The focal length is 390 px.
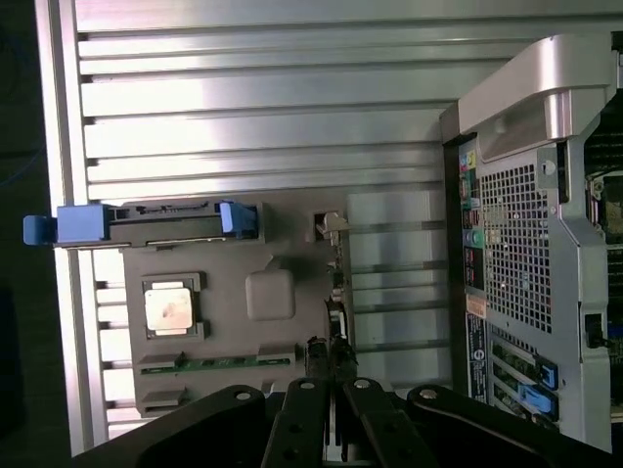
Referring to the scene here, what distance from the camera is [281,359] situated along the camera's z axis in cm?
35.5

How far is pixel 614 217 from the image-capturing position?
0.367 m

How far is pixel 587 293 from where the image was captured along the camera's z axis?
0.216 m

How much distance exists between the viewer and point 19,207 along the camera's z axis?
1187 mm

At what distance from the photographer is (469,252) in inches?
13.97

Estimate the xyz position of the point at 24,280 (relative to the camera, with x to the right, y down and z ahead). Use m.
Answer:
(-0.901, 0.146, 1.195)

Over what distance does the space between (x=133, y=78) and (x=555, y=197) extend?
375 millimetres

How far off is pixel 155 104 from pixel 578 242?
0.367 meters

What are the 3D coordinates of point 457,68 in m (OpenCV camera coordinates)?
(0.144, -0.164, 0.380)

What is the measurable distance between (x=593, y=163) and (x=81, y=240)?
43.2 centimetres

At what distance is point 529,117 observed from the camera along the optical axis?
0.260m

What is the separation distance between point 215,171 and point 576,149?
0.293 metres

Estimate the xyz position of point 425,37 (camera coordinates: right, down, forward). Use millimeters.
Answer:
(113, -193, 378)

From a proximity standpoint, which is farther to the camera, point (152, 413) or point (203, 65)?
point (203, 65)

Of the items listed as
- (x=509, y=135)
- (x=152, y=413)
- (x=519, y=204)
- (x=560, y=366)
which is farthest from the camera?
(x=152, y=413)

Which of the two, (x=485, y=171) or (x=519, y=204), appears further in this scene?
(x=485, y=171)

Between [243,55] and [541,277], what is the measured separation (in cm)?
32.3

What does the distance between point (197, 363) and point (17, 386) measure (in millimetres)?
1228

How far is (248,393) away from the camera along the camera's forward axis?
0.334 feet

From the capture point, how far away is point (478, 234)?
336 millimetres

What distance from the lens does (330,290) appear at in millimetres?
377

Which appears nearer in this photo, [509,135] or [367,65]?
[509,135]

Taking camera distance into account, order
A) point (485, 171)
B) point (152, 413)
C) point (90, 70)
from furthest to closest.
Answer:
point (90, 70), point (152, 413), point (485, 171)
